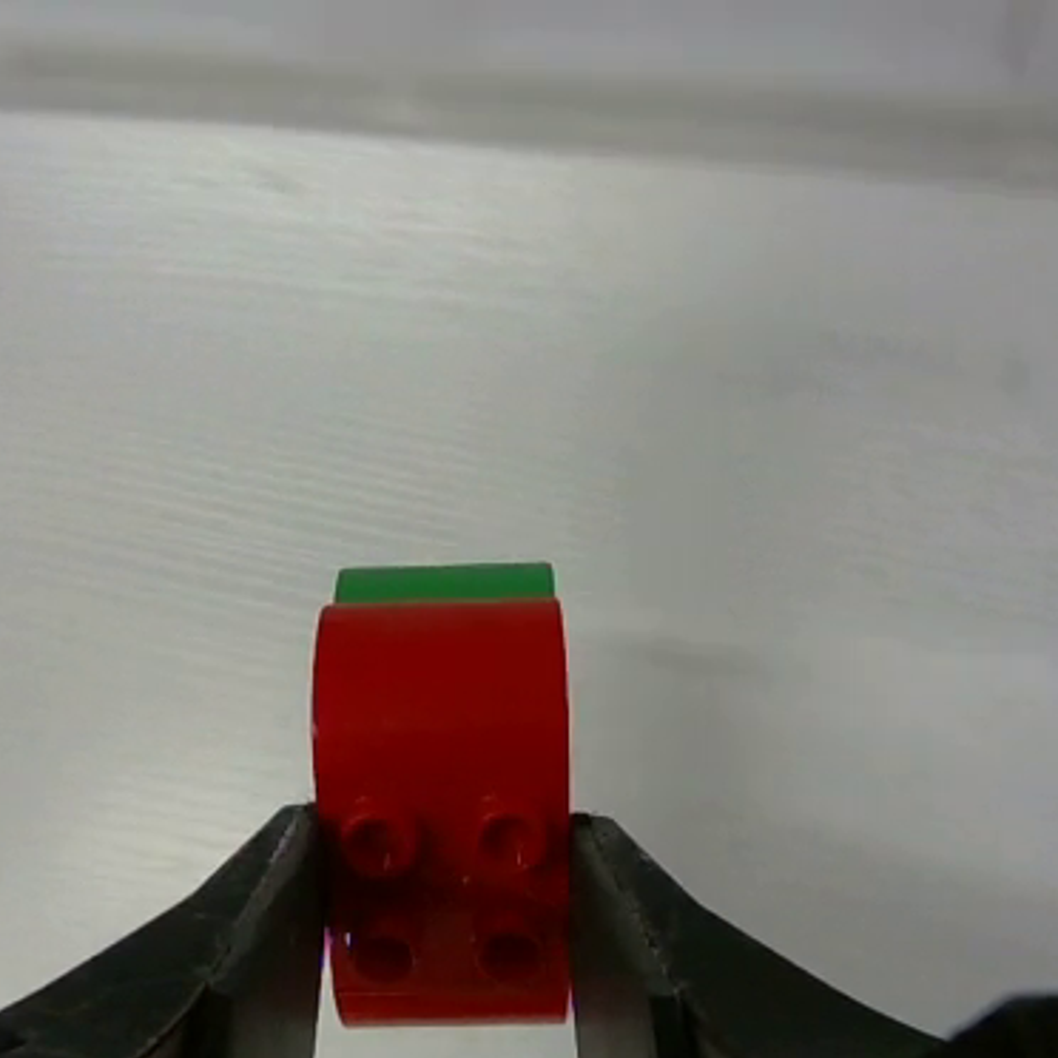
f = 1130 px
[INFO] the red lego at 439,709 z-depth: 13.7 centimeters
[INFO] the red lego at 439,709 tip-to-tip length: 5.6 centimeters
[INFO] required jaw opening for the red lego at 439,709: 3.1 centimeters
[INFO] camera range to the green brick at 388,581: 15.8 centimeters
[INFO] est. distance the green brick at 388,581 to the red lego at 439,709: 2.8 centimeters
